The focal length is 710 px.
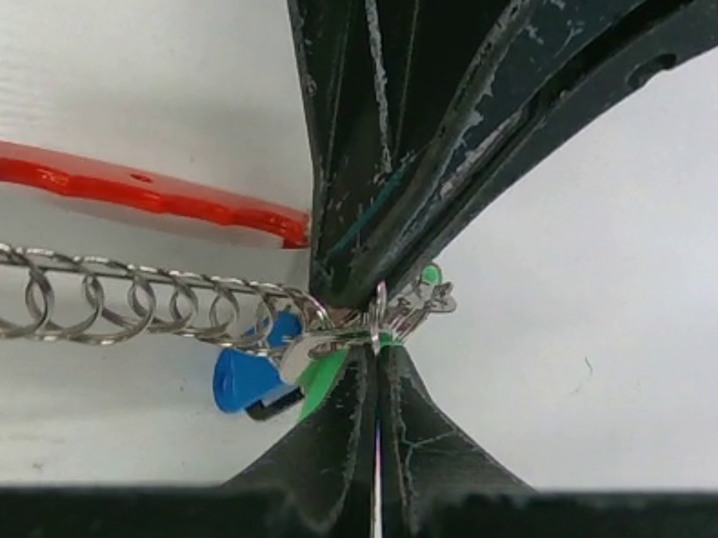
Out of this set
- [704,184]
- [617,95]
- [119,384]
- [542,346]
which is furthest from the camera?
[704,184]

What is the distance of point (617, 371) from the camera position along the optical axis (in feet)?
1.13

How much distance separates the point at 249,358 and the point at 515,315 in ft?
0.44

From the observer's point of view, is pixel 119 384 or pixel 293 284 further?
pixel 293 284

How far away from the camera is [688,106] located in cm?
39.4

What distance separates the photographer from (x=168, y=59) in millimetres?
227

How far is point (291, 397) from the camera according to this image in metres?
0.24

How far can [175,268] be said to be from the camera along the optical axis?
228 mm

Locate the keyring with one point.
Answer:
[80,295]

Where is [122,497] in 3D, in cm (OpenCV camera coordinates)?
(-1.1, 1.1, 3.4)

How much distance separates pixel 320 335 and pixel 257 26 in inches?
5.27

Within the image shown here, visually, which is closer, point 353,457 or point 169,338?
point 353,457

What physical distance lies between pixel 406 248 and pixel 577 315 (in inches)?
8.46

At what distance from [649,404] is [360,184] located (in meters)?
0.28

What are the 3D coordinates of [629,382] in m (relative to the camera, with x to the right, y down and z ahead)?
(0.137, 0.057, 0.351)

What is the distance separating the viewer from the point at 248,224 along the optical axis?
8.91 inches

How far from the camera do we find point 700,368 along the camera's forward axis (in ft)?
1.27

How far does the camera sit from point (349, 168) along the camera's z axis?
0.475ft
